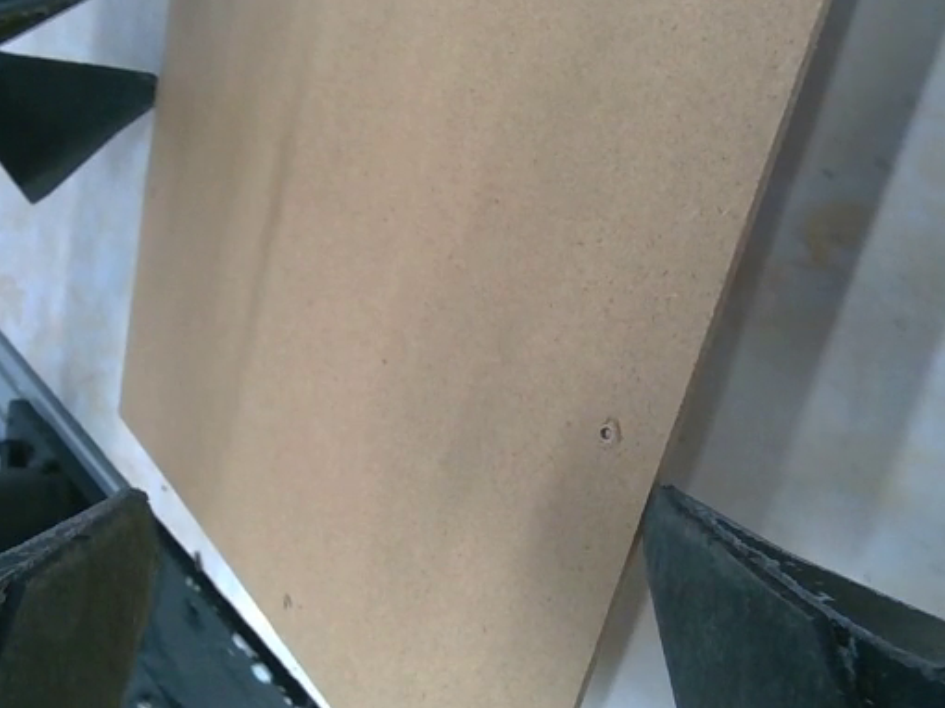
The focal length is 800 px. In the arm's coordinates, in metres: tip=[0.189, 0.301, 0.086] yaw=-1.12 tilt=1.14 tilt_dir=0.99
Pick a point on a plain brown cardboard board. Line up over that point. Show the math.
Plain brown cardboard board: pixel (469, 121)
Where the gripper would land: (591, 485)
Gap right in the image ~ -0.036 m
Gap up in the image ~ 0.095 m
Image right, in the arm's axes = (cos(yaw), sin(yaw)) = (cos(-1.12), sin(-1.12)) = (0.436, -0.900)
Image up, in the arm's axes = (-sin(yaw), cos(yaw)) = (0.900, 0.436)
Move = gap right * image right + gap up * image up = -0.036 * (0.436, -0.900) + 0.095 * (0.900, 0.436) = (0.070, 0.074) m
New position = tip + move = (0.189, 0.301) + (0.070, 0.074) = (0.259, 0.375) m
Length of the move = sqrt(0.070**2 + 0.074**2) = 0.102 m
Lined up before the move (within 0.02 m)? 0.102 >= 0.02, so no
